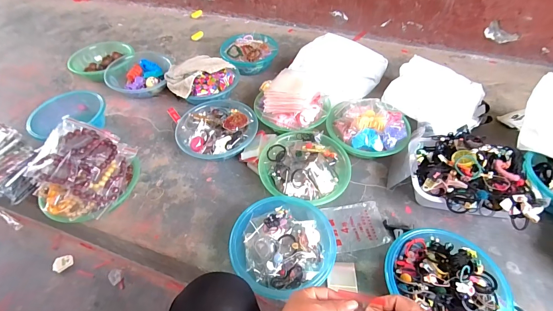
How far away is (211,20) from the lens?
149.3 centimetres

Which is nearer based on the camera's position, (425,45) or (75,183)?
(75,183)

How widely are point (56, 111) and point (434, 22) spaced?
57.16 inches

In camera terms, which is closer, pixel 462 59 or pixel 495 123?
pixel 495 123

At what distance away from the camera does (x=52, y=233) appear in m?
0.935

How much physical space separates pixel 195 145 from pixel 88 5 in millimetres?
1388

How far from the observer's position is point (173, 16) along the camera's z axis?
1526 millimetres

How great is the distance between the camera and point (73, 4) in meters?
1.636

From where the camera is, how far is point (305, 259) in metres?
0.627

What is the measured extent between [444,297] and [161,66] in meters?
1.123

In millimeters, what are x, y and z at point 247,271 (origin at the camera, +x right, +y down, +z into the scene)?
(-62, 245, 624)

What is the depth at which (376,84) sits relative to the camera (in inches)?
42.98

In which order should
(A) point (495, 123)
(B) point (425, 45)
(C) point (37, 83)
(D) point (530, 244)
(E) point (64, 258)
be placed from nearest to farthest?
(D) point (530, 244), (E) point (64, 258), (A) point (495, 123), (C) point (37, 83), (B) point (425, 45)

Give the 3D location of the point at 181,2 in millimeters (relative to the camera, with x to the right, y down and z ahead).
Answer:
(-501, -808, 1555)

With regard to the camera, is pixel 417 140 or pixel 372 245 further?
pixel 417 140

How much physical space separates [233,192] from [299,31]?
946 mm

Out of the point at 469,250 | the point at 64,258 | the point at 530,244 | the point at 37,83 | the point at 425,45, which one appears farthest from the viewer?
the point at 425,45

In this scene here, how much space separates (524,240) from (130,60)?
1.333 metres

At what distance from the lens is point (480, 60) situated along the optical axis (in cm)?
123.7

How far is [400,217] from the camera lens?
0.752 m

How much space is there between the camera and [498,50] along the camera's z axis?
4.017ft

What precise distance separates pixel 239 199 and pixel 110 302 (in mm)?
449

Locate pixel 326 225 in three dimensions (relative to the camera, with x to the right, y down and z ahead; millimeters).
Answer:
(114, 159, 669)
